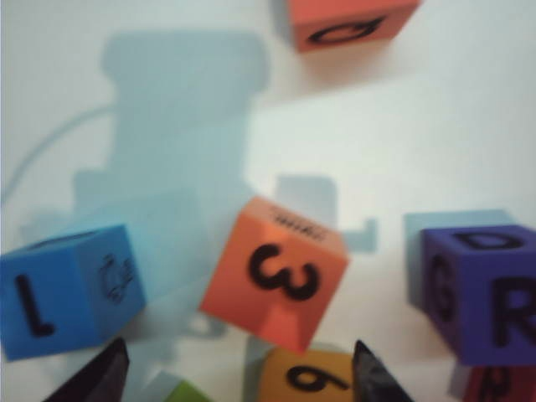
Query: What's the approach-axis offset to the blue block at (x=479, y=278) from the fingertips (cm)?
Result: Moving straight along its axis, the tool tip reaches the level of the blue block at (x=479, y=278) after 5.7cm.
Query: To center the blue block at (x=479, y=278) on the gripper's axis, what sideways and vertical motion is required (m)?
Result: In the end effector's frame, pointing the fingers straight at the blue block at (x=479, y=278) calls for a shift of 0.091m right and 0.023m down.
